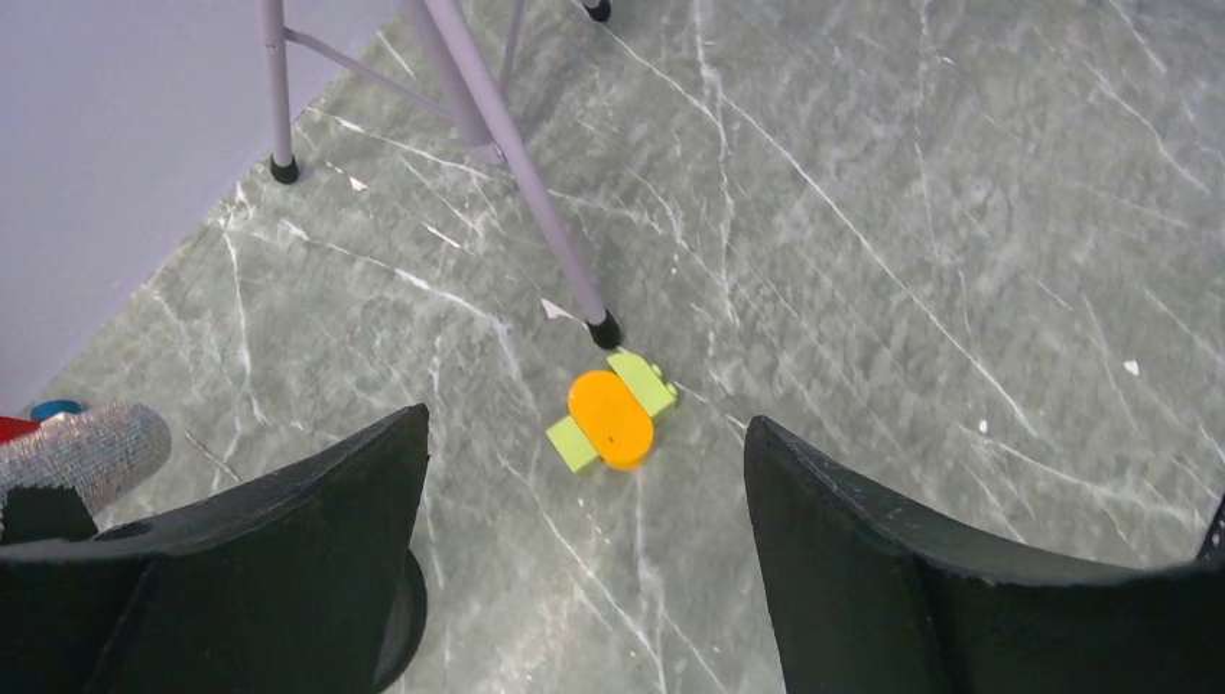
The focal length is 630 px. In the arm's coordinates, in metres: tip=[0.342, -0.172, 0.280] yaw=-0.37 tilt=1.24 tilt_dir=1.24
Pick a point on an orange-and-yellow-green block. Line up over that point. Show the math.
Orange-and-yellow-green block: at (623, 398)
Spot straight below the gripper: (642, 523)
Gap right in the picture ≈ -0.010 m
Gap up in the picture ≈ 0.072 m
Picture right, in the arm's axes = (cos(yaw), sin(yaw)) = (cos(-0.37), sin(-0.37)) = (0.932, -0.362)
Picture up, in the arm's axes = (-sin(yaw), cos(yaw)) = (0.362, 0.932)
Move = gap right × picture right + gap up × picture up = -0.010 × (0.932, -0.362) + 0.072 × (0.362, 0.932) = (0.017, 0.071) m
Goal = tip + move = (0.342, -0.172) + (0.017, 0.071) = (0.359, -0.101) m
Length of the move = √(0.017² + 0.071²) = 0.073 m
Lined up before moving (within 0.02 m)? 0.073 ≥ 0.02, so no
